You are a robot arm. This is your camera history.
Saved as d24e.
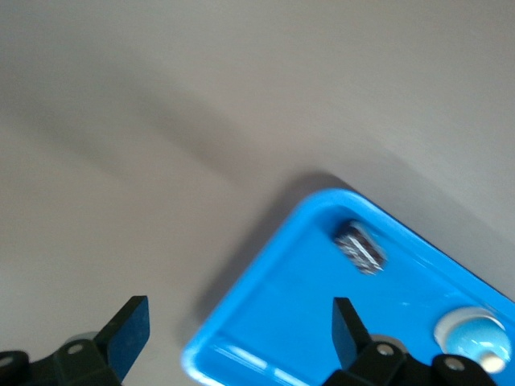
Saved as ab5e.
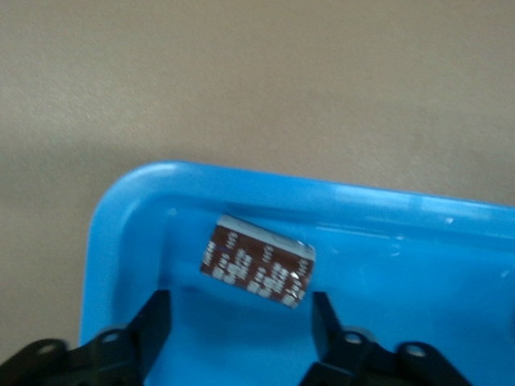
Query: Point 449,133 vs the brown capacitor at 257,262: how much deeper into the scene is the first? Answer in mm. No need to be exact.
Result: 24 millimetres
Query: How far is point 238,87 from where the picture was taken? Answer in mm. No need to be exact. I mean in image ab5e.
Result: 152 millimetres
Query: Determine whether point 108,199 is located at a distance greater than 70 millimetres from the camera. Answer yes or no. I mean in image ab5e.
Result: Yes
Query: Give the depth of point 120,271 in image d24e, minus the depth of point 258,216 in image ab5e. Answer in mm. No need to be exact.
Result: 173 millimetres
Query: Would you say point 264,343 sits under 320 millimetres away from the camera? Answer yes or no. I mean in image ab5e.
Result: Yes
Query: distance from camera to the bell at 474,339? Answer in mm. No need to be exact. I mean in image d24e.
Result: 297 millimetres
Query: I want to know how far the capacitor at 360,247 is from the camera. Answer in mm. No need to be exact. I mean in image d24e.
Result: 270 millimetres
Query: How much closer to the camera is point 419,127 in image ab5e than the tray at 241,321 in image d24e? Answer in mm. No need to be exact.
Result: 180 millimetres
